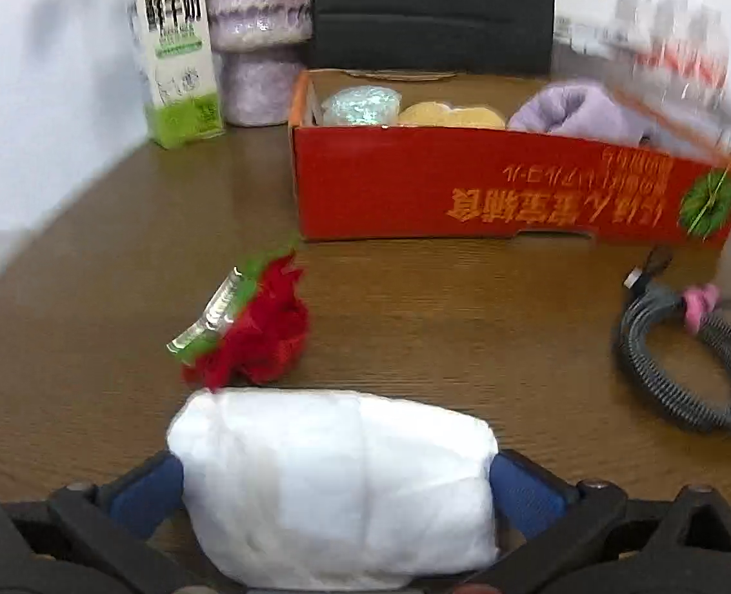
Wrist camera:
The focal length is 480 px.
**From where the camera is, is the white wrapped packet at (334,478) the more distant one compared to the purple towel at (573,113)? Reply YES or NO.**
NO

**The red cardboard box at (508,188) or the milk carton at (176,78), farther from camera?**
the milk carton

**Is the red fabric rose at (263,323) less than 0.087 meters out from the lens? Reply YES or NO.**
NO

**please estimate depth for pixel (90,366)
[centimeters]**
19.9 centimeters

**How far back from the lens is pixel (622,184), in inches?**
10.7 inches

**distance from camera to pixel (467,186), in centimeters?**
26.8 centimeters

